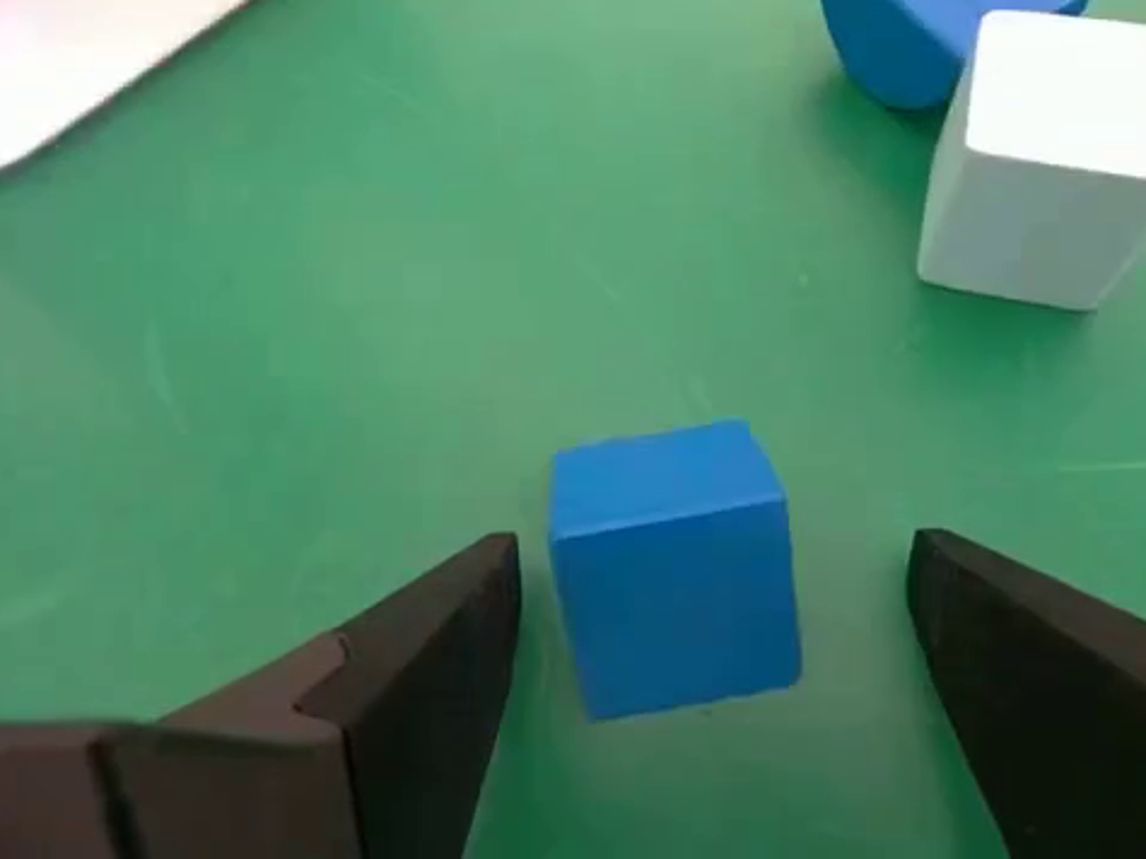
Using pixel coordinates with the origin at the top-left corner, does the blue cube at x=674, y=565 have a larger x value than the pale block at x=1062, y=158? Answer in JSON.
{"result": "no"}
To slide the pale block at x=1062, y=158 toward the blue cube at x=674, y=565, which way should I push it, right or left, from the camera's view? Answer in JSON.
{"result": "left"}
